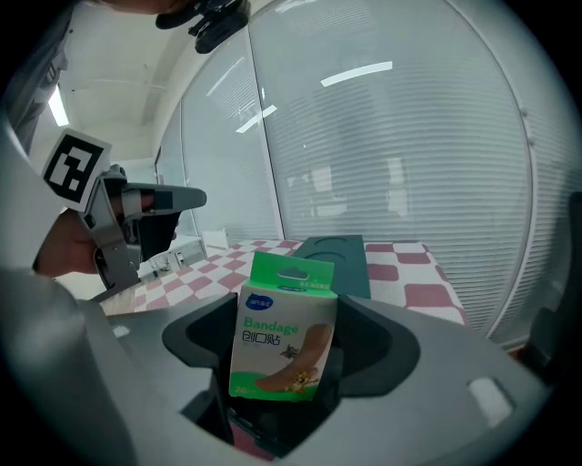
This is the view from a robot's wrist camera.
Input: Depth to the surface at (263,150), please. Use inches. Roughly is fine. Digits only.
Output: 22
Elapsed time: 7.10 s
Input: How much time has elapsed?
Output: 7.10 s
Input: For this image, determine the depth of the surface at (322,173). Use inches. Roughly is fine. Digits only.
Output: 19
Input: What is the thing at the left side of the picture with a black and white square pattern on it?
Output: It's a hand-held gripper device with a square marker attached, held in someone's hand.
Input: depth of the surface at (235,262)
Use inches. Roughly is fine. Digits only.
Output: 20
Input: i need the depth for the dark teal lid at (335,258)
Use inches. Roughly is fine. Digits only.
Output: 10
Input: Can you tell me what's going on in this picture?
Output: A gripper holds a small green and white box of bandages in front of a table with a red and white checked cloth, with glass panels and blinds behind it.
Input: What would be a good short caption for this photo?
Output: Gripper holding a bandage box
